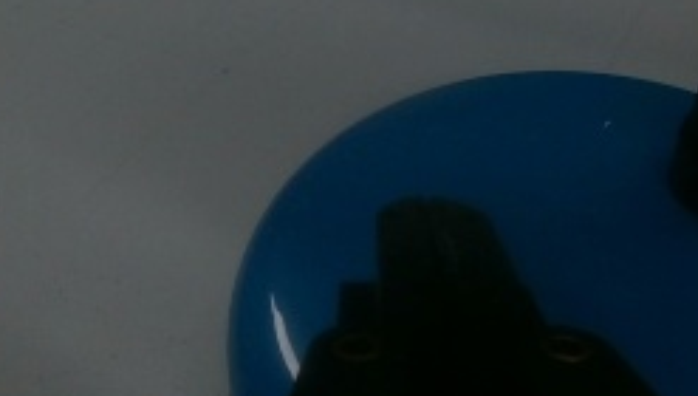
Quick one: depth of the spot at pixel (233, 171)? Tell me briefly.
Looks like 18.8 cm.

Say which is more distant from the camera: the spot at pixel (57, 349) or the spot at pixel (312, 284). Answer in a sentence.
The farther one is the spot at pixel (57, 349).

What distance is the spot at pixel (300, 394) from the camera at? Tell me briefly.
Close to 6.3 cm.

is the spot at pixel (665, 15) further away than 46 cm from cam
no

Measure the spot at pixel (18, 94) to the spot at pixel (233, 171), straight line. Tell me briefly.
Around 10.1 cm.

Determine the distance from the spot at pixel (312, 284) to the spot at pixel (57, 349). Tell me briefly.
Roughly 8.0 cm.

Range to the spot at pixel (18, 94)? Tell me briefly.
Somewhere near 23.3 cm.

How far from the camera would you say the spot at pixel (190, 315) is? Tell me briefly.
About 15.3 cm.

